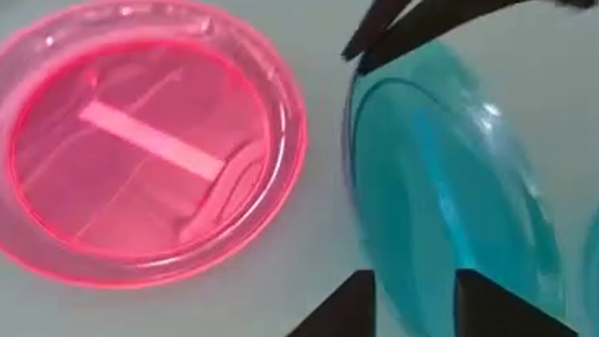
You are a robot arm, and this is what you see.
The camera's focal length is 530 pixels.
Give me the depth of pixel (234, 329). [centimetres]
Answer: 22.6
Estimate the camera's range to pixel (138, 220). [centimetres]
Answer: 25.0
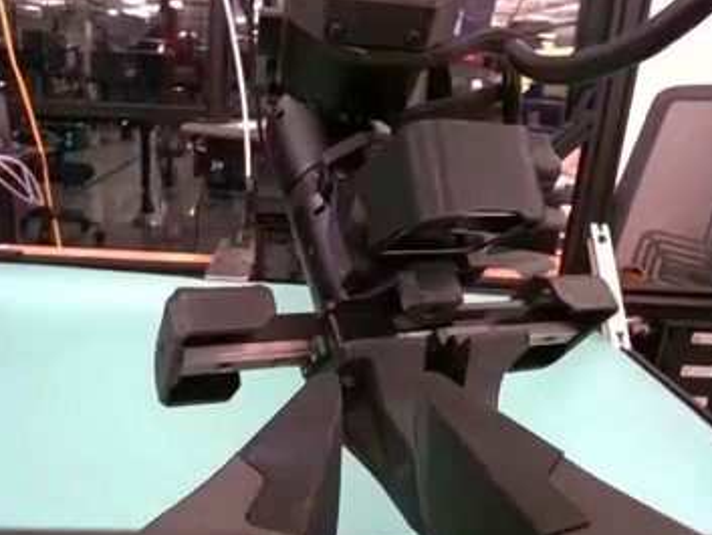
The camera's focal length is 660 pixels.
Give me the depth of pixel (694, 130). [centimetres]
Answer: 138.4
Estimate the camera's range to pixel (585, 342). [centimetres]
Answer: 69.3
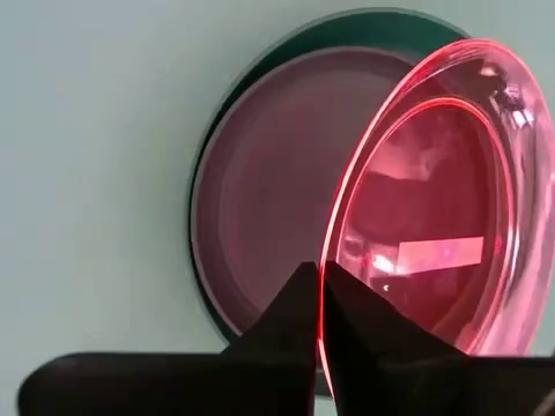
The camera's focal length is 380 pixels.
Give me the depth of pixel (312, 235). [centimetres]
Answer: 23.1
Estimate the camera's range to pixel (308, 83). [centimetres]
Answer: 22.3
